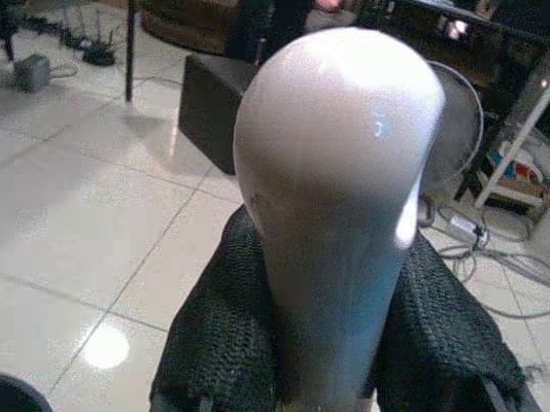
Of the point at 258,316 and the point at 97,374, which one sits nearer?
the point at 258,316

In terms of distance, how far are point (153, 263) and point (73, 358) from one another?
0.889 feet

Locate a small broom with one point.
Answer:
(335,211)

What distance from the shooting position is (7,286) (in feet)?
2.805

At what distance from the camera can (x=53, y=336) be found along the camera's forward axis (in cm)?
80.1

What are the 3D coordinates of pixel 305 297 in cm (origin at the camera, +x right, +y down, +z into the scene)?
(0.4, 1.3, 5.9)

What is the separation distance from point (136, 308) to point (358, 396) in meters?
0.886

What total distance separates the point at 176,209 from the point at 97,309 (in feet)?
1.224

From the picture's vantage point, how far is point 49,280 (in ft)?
2.920

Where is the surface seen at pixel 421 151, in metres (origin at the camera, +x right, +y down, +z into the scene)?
(0.021, -0.008, 0.060)

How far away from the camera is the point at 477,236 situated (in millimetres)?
1367

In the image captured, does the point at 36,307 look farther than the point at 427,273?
Yes

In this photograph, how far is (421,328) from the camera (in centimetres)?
6.1

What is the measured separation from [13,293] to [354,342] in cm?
96.0

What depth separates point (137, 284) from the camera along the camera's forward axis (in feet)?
3.053

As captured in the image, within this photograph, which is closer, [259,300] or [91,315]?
[259,300]

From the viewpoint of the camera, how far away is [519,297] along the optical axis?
120.7cm

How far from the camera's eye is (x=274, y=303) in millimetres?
64
